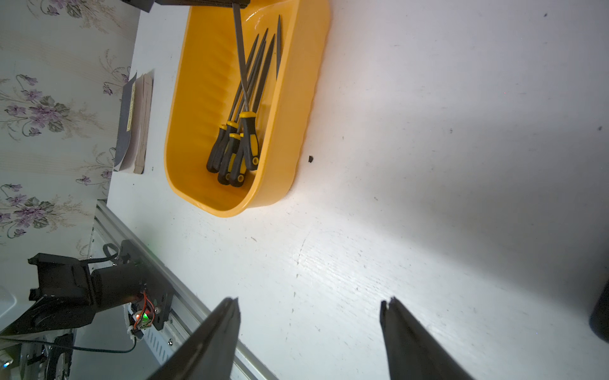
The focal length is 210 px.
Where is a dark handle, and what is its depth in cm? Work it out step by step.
Location: (248, 116)
Edges: (247, 111), (252, 170)
Apparent size = √((252 − 247)² + (170 − 111)²) = 59 px
Actual size ≈ 6.2 cm
Depth = focal length × actual size ÷ apparent size = 210 × 6.2 ÷ 59 = 22.1 cm
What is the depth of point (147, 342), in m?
0.364
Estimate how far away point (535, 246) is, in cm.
13.2
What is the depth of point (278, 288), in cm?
23.2
